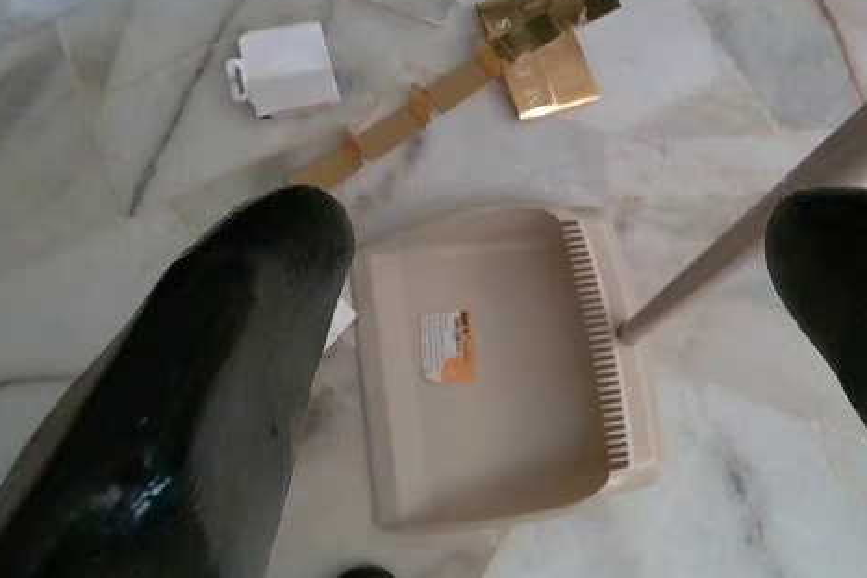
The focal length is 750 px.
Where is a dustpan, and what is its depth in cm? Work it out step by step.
Pixel: (452, 423)
Edges: (362, 380), (637, 348)
Size in the image = sqrt((637 - 362)^2 + (380 - 348)^2) = 277 px
Actual size: about 23.3 cm
Distance = focal length * actual size / size in the image = 750 * 23.3 / 277 = 63.1 cm
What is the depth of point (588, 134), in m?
0.74
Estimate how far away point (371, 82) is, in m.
0.76
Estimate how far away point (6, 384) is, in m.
0.65
